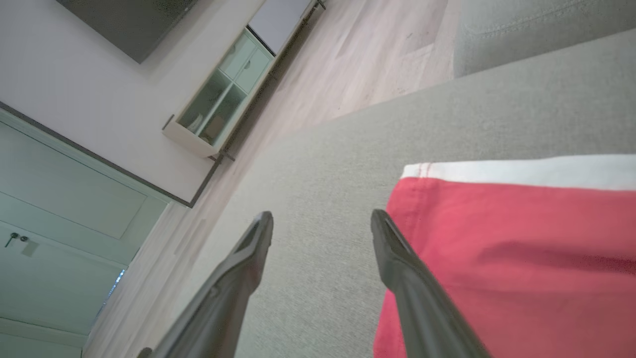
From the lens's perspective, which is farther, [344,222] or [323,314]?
[344,222]

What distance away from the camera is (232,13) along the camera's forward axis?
7.238ft

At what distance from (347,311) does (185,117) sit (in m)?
2.063

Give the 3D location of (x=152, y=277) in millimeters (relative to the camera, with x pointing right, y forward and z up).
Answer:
(-1295, 1869, -609)

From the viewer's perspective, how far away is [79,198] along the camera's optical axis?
78.12 inches

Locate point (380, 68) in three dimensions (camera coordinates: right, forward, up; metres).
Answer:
(0.290, 1.135, 0.609)

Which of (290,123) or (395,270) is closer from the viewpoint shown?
(395,270)

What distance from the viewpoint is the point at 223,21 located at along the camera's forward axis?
215.8 cm

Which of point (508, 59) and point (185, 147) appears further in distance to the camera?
point (185, 147)

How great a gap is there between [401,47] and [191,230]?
1.774 m

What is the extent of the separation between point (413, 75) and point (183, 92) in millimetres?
1856

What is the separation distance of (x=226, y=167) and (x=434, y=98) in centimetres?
197.5

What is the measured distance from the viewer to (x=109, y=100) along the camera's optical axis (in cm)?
169.3

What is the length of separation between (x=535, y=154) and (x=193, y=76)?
243.8cm

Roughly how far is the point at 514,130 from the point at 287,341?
254 mm

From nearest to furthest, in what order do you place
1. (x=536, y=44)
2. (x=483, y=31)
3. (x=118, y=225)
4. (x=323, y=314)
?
(x=323, y=314) < (x=536, y=44) < (x=483, y=31) < (x=118, y=225)

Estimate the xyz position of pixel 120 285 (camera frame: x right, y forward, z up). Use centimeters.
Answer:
(-200.9, 240.8, -87.3)

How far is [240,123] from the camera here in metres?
2.417

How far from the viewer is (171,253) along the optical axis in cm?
186.1

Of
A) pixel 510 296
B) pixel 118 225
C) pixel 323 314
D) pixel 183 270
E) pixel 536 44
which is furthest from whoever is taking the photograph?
pixel 118 225

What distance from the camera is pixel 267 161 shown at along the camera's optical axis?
502 millimetres

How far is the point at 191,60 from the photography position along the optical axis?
6.596 ft

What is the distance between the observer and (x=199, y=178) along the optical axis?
2.117 metres
